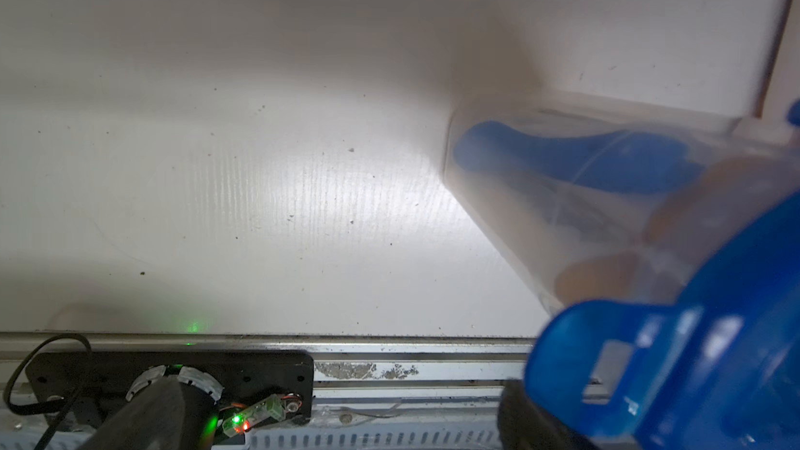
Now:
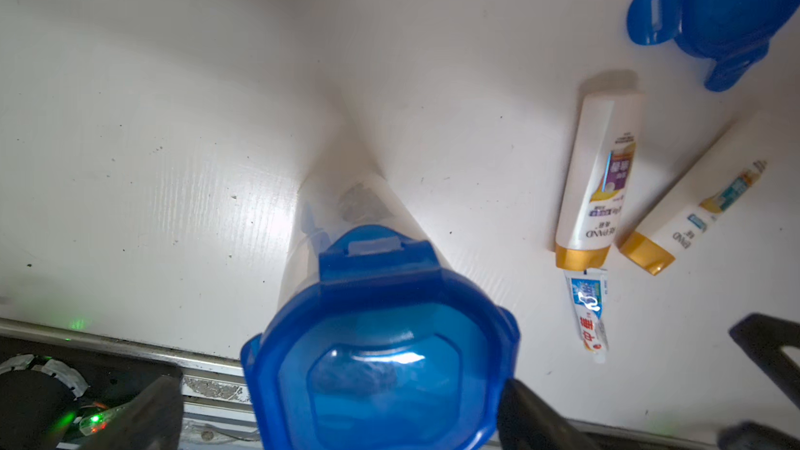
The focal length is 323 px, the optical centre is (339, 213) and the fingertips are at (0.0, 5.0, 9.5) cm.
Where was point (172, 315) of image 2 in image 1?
[295, 300]
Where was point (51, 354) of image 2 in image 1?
[180, 361]
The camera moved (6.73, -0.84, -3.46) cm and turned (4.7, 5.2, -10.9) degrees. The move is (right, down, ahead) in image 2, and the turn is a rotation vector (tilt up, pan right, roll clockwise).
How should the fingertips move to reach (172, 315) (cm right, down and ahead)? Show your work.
In image 1: (295, 300)
Lens distortion: small
Without the rotation = (295, 300) rotated by (-4.7, -5.2, 10.9) degrees = (244, 318)
Shift in x = 244 − 172 = 72 px
Pixels from centre = 244 − 339 = -95 px
Depth = (focal length × move right − pixels from centre × move ahead) / shift = (323 × 6.73 − (-95) × (-3.46)) / 72 = (2173.79 − 328.7) / 72 = 1845.09 / 72 = 25.6 cm
Right of the camera ≈ -13.2 cm
Down from the camera ≈ 7.6 cm
From the fingertips = (right, down, depth) − fingertips = (-13.2, 7.6, 25.6) − (0.0, 5.0, 9.5) = (-13.2, 2.6, 16.1) cm
Between the fingers? no
